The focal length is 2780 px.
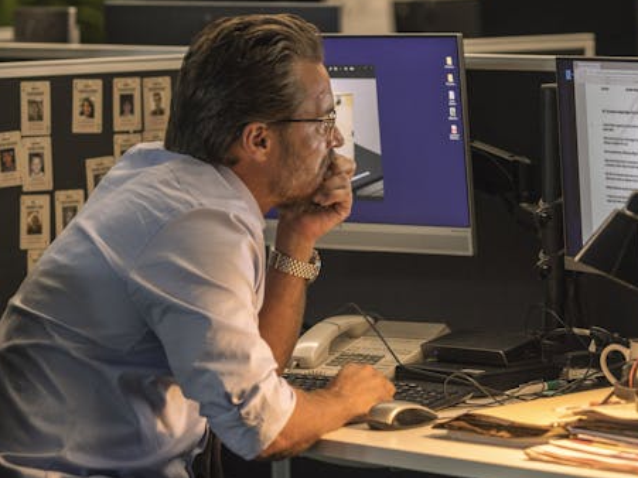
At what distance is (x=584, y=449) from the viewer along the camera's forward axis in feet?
11.3

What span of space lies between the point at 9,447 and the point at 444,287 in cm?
137

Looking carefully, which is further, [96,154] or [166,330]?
[96,154]

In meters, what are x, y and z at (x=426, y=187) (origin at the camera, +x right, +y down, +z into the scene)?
(0.17, -0.08, 4.45)

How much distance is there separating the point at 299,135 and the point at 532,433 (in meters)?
0.49

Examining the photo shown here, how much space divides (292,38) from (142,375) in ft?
1.59

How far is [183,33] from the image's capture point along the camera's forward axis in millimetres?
6352

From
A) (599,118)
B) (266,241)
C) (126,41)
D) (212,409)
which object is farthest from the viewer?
(126,41)

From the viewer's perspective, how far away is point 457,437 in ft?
11.8

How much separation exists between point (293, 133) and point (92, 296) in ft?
1.18

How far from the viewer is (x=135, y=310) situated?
3.44 metres

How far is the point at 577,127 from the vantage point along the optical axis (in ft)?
13.4

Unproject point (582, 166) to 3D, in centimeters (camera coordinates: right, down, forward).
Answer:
(39, -11, 411)

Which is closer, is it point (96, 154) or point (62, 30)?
point (96, 154)

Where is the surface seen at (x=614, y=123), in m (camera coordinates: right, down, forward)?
(0.43, -0.17, 4.03)

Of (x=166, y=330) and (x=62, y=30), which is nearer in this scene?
(x=166, y=330)

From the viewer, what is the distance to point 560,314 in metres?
4.31

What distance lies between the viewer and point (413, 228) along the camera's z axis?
4.49 m

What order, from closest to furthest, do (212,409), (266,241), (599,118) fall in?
(212,409) → (599,118) → (266,241)

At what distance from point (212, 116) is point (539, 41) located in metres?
1.70

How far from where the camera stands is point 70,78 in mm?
4558

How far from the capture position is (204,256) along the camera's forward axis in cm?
338

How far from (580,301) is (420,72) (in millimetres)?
438
